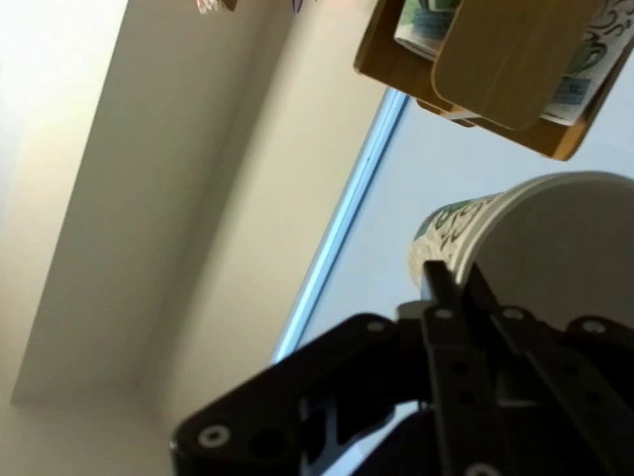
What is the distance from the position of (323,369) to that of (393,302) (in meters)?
1.19

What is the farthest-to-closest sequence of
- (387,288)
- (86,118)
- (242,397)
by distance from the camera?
(86,118), (387,288), (242,397)

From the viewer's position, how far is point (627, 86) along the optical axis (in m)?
0.94

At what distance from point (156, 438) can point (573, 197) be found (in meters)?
1.88

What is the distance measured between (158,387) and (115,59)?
117.7 centimetres

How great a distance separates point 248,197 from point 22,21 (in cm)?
184.2

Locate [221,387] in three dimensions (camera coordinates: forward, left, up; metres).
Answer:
(1.653, 0.315, -0.500)

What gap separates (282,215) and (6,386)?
3.677 ft

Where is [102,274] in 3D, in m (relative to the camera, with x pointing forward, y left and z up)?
(1.696, 0.713, -0.123)

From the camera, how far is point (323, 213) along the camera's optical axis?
55.88 inches

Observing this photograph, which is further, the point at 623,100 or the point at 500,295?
the point at 623,100

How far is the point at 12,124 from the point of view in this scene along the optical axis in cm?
258.1

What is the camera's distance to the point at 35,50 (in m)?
2.44

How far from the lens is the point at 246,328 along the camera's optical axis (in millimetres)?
1599

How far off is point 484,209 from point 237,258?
5.026ft

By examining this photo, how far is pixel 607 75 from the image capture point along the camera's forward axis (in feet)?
1.33

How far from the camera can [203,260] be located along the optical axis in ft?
5.87

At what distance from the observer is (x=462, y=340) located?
11.1 cm

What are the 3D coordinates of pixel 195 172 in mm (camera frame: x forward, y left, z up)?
(1731, 417, 229)

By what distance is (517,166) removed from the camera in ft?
3.50

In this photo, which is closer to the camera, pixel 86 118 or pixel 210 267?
pixel 86 118

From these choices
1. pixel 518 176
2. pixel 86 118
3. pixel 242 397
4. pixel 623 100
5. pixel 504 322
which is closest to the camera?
pixel 242 397

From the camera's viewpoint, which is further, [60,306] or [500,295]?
[60,306]
